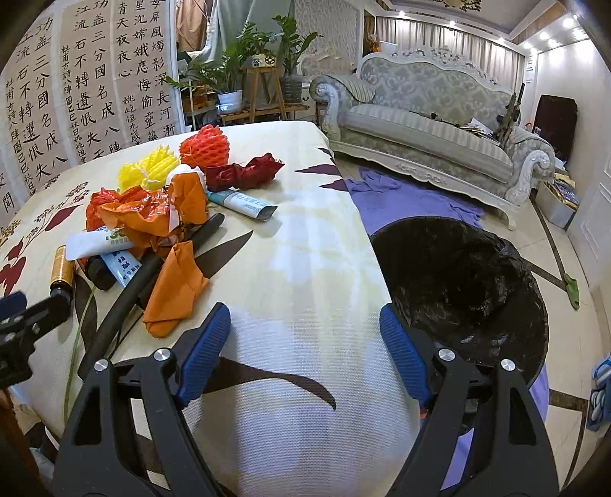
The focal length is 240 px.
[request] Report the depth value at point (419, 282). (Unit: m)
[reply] I'd say 0.337 meters.
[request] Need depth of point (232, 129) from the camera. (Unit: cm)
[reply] It's 40.4 centimeters away.
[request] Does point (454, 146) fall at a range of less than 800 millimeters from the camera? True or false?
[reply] False.
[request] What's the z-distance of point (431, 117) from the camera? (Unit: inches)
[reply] Roughly 51.6 inches.
